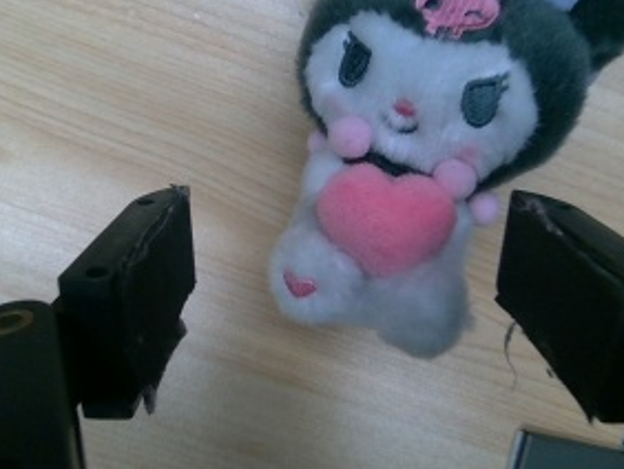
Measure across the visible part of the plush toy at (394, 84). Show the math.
Real size ≈ 6.4 cm
Edges: (305, 31), (533, 166)
Size in the image = √((533 - 305)² + (166 - 31)²) = 265 px
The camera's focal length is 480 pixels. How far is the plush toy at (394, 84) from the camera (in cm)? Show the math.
Distance from the camera = focal length × real size / size in the image = 480 × 6.4 / 265 = 11.6 cm
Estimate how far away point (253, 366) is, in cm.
16.0
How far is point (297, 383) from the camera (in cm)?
16.1
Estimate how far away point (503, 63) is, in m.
0.11
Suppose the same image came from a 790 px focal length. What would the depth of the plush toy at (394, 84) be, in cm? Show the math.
Distance from the camera = focal length × real size / size in the image = 790 × 6.4 / 265 = 19.1 cm
